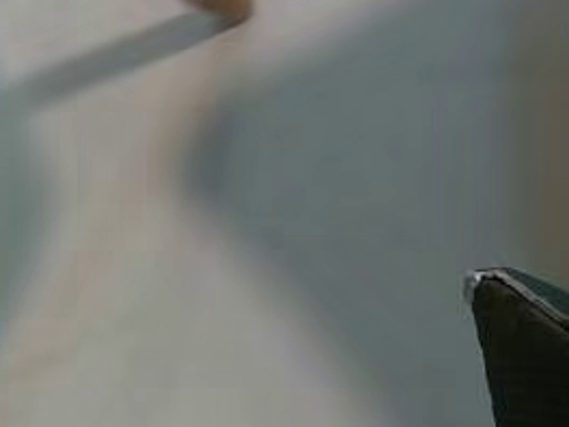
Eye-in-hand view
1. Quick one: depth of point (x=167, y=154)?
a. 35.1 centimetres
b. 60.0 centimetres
b.
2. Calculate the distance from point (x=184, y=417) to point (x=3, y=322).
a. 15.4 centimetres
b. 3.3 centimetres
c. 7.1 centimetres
a.
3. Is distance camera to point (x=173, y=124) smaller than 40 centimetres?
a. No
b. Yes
a.
